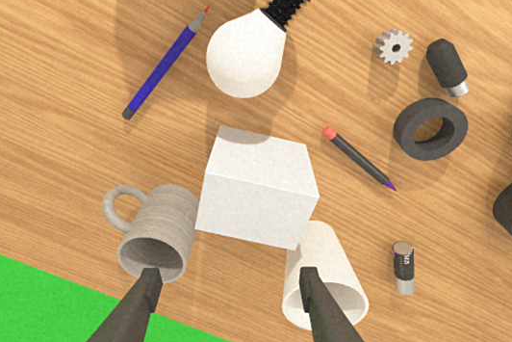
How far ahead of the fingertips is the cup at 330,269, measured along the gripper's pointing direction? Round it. 9 centimeters
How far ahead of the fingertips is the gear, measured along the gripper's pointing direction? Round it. 15 centimeters
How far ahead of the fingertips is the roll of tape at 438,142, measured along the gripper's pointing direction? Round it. 15 centimeters
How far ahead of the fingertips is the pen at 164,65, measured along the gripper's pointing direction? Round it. 17 centimeters
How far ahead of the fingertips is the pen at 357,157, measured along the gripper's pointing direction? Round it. 16 centimeters
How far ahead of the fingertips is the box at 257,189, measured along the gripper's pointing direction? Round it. 9 centimeters
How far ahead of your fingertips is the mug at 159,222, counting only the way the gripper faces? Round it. 12 centimeters
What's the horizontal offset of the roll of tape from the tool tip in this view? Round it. Right: 18 centimeters
